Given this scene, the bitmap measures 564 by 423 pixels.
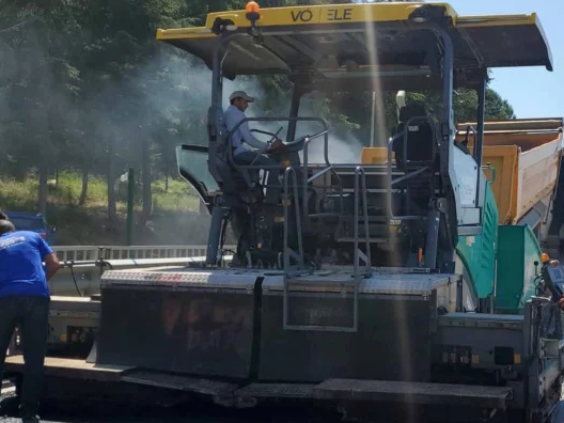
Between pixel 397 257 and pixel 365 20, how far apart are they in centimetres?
176

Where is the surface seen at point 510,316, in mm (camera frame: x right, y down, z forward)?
(1441, 665, 5212)

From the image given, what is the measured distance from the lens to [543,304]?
5.41 m

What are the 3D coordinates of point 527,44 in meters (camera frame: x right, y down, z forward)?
(1.88, -1.28, 6.35)

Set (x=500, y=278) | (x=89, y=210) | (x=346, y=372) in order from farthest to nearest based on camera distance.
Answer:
1. (x=89, y=210)
2. (x=500, y=278)
3. (x=346, y=372)

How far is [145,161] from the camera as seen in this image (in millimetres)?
27018

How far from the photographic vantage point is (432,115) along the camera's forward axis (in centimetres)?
636

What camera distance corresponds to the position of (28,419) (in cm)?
548

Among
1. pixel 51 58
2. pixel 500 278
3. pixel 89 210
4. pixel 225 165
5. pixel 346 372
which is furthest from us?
pixel 89 210

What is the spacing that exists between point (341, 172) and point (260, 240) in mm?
853

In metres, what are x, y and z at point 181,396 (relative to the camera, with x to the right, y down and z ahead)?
(-0.70, 1.30, 5.90)

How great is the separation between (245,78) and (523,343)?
3594mm

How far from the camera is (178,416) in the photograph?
6009 millimetres

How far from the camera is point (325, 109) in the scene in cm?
781

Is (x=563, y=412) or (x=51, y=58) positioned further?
(x=51, y=58)

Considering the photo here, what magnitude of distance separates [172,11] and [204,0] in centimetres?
315

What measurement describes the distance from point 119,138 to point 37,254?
19.9m

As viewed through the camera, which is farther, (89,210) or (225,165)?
(89,210)

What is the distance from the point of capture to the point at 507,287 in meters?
7.71

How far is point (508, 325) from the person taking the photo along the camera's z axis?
5.10 m

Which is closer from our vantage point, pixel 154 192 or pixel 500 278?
pixel 500 278

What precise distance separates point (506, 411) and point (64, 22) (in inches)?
850

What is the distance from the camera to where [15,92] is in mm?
22927
